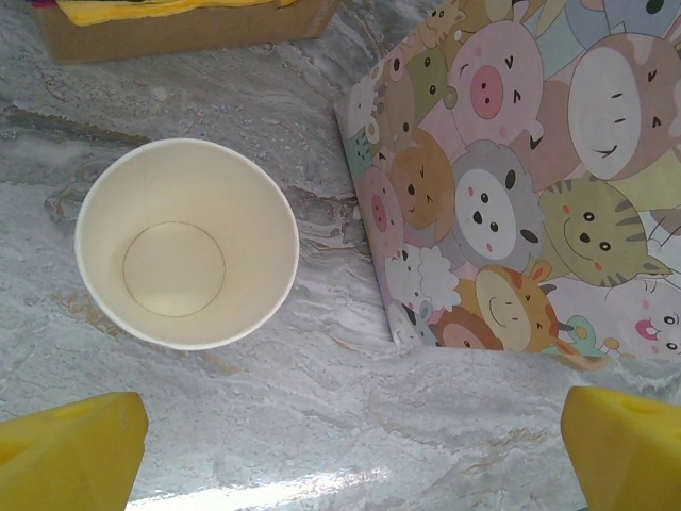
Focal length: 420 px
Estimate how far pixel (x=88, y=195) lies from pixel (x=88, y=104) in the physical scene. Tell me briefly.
Roughly 16.4 cm in a straight line.

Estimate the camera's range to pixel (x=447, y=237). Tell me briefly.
Roughly 26.3 cm.

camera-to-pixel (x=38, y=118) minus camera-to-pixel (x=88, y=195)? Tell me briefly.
Depth difference is 10.9 cm.

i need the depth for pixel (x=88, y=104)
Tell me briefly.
Looks like 27.6 cm.

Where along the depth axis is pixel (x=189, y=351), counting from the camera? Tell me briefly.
That's 28.3 cm.

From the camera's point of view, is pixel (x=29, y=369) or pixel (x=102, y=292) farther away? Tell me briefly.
Looks like pixel (x=29, y=369).

